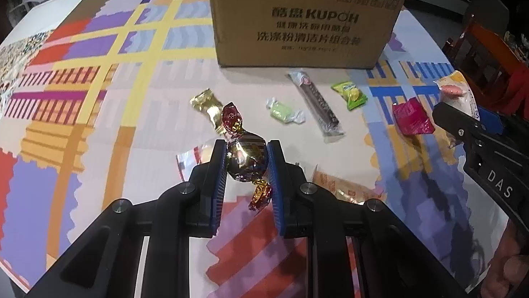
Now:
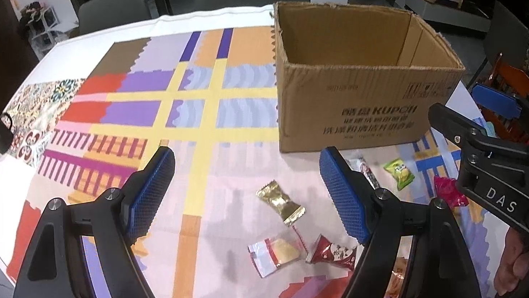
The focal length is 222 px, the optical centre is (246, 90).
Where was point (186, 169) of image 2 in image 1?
[129, 85]
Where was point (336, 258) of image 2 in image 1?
hidden
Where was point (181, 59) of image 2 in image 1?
[142, 1]
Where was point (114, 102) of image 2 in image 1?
[77, 41]
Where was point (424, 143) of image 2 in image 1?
[380, 72]
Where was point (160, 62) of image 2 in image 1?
[123, 6]
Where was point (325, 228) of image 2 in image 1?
hidden
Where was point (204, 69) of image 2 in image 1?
[161, 7]
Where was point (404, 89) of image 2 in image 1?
out of view
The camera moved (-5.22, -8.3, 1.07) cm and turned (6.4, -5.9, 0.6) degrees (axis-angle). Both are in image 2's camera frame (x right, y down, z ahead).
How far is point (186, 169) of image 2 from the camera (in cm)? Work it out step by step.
Match in image 1: (129, 85)
Lens distortion: too large to triangulate
Estimated depth ≈ 29.0 cm
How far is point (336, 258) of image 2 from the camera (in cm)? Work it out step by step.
Match in image 1: hidden, so can't triangulate
Estimated depth ≈ 17.0 cm
